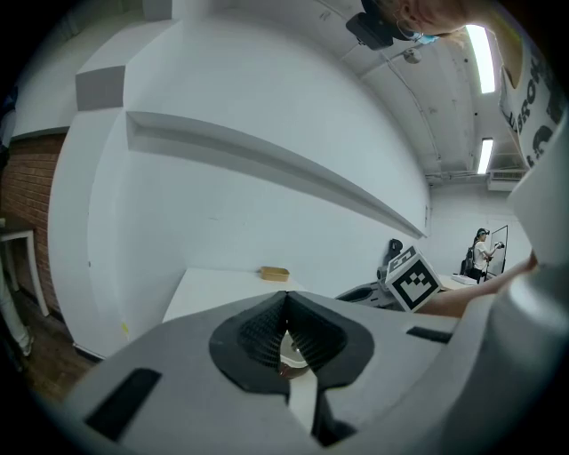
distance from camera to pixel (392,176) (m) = 1.358
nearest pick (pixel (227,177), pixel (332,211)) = pixel (227,177)
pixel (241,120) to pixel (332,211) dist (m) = 0.916
